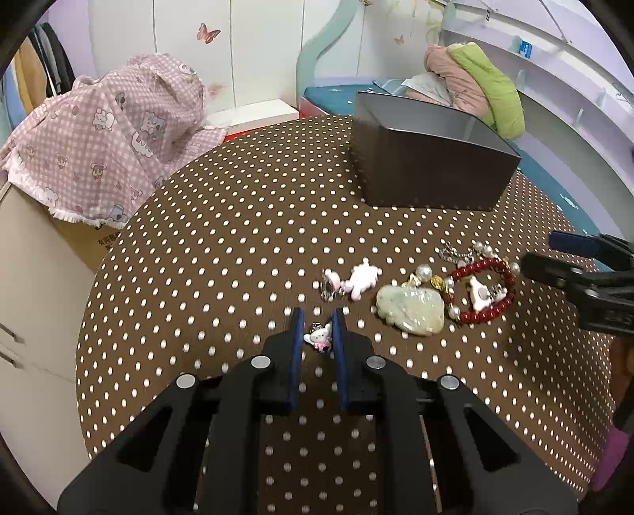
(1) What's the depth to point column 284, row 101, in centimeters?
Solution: 126.1 centimeters
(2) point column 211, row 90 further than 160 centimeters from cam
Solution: no
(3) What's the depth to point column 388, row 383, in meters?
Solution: 0.063 meters
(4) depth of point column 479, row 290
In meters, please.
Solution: 0.139 meters
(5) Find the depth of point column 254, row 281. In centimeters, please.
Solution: 14.4 centimeters
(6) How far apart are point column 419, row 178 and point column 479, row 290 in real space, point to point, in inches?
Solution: 3.7 inches
